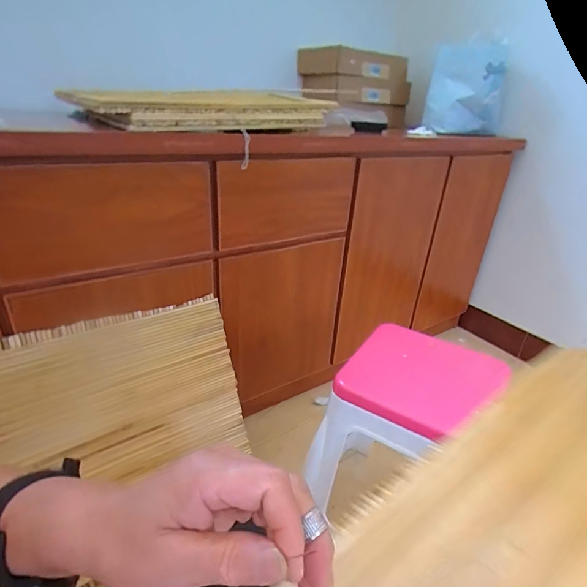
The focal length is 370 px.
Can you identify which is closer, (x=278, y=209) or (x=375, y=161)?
(x=278, y=209)

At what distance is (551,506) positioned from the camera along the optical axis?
10.87 inches

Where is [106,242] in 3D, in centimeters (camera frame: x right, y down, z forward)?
(-34.1, -9.2, 67.7)

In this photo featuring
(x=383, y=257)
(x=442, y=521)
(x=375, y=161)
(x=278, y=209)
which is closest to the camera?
(x=442, y=521)

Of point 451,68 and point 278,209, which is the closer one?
point 278,209

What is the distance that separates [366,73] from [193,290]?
1.144 m

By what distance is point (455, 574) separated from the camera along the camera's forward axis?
26.1 cm

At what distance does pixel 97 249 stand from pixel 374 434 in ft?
1.922

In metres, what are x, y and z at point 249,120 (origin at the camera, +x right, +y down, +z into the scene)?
(-0.091, -0.356, 0.763)

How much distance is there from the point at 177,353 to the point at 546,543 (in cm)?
69.4

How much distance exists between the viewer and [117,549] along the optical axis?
0.186 metres

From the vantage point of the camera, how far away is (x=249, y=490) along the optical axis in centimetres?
17.9

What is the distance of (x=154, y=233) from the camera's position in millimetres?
721

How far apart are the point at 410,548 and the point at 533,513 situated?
0.321 feet

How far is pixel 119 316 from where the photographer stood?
0.734 metres

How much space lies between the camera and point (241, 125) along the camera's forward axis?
2.472 feet

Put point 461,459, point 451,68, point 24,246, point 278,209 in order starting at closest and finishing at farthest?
1. point 461,459
2. point 24,246
3. point 278,209
4. point 451,68

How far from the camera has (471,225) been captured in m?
1.409

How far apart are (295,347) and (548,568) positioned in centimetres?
87.0

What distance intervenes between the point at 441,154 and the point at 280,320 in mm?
697

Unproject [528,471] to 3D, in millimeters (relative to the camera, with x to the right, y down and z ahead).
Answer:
(200, 152, 316)

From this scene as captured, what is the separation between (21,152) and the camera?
556 mm

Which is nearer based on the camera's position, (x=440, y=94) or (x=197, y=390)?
(x=197, y=390)
